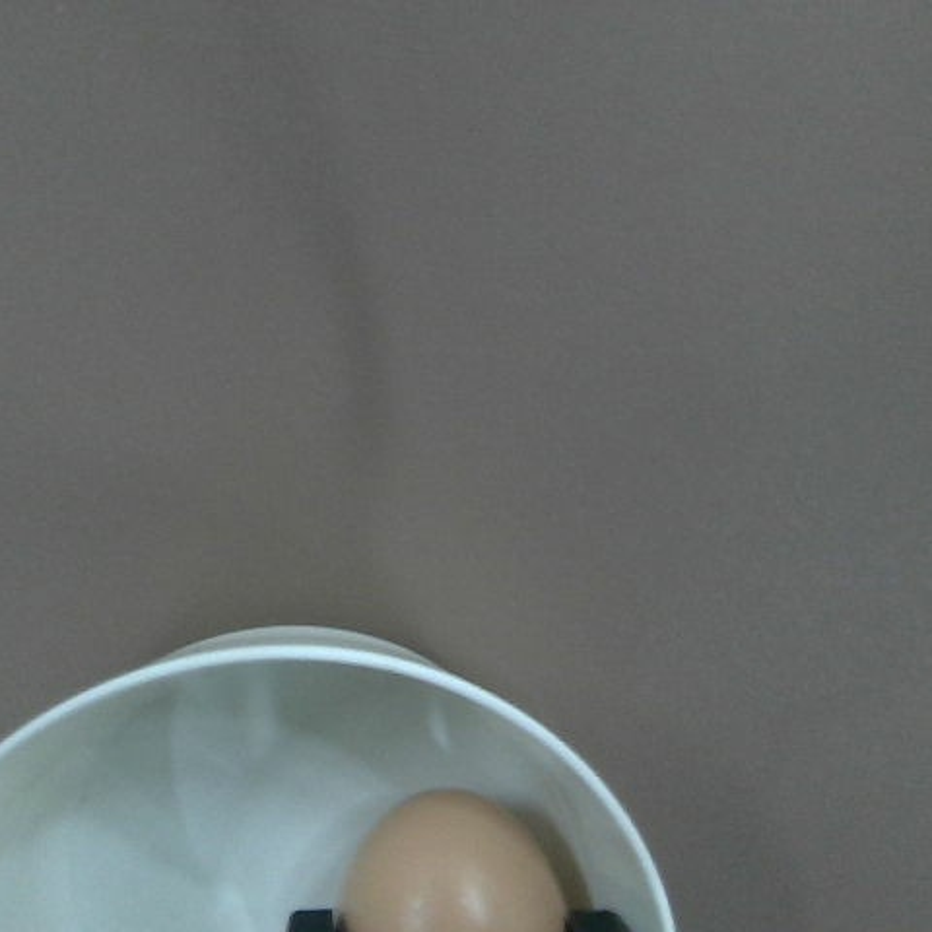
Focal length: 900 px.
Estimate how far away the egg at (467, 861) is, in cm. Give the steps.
Actual span ≈ 3.3 cm
Edge pixels: (354, 861), (546, 861)
Span in pixels = 546 − 354 = 192 px
Distance = focal length × actual span ÷ span in pixels = 900 × 3.3 ÷ 192 = 15.5 cm
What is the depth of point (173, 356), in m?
0.164
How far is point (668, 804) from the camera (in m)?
0.179
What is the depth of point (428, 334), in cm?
16.5
